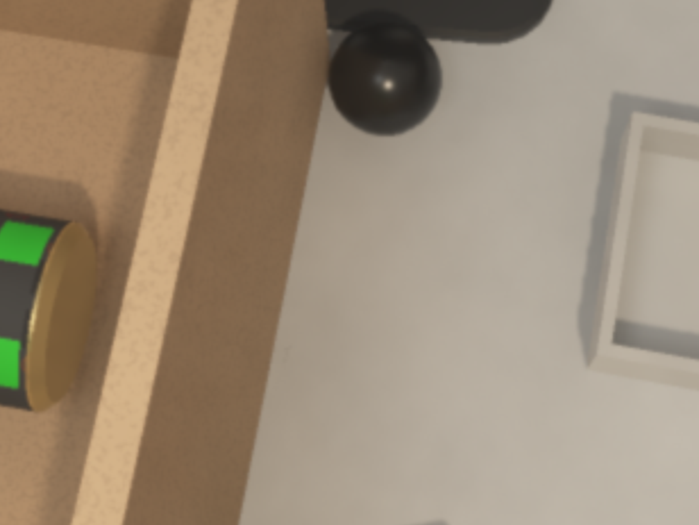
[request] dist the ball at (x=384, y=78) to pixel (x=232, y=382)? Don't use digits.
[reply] Fourteen centimetres.
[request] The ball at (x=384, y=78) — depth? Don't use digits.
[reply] Fifty-five centimetres.
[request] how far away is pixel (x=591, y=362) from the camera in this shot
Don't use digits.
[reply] Fifty-five centimetres.
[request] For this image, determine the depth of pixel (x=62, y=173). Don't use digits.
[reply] Fifty-eight centimetres.
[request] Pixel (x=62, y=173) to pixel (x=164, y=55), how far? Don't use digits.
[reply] Six centimetres.
